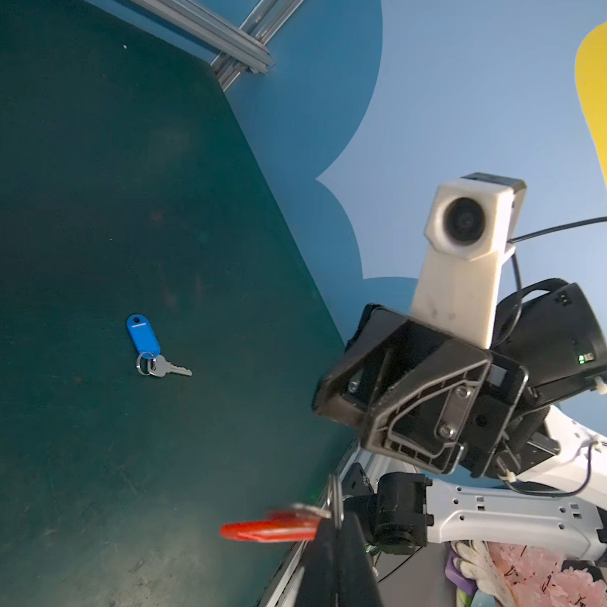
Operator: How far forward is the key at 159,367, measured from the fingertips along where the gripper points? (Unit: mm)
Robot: 250 millimeters from the fingertips.
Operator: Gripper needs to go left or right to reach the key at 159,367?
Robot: I'm going with left.
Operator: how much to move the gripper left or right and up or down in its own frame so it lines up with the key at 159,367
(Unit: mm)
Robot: In the end effector's frame, pointing the fingers straight at the key at 159,367 calls for a shift of 184 millimeters left and 102 millimeters down.
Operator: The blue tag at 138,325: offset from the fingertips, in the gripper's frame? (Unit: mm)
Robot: Go 203 millimeters left, 62 millimeters down and 264 millimeters forward.
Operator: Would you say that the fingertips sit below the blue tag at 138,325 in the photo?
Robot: Yep.
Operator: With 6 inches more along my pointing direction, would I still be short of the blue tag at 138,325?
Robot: Yep
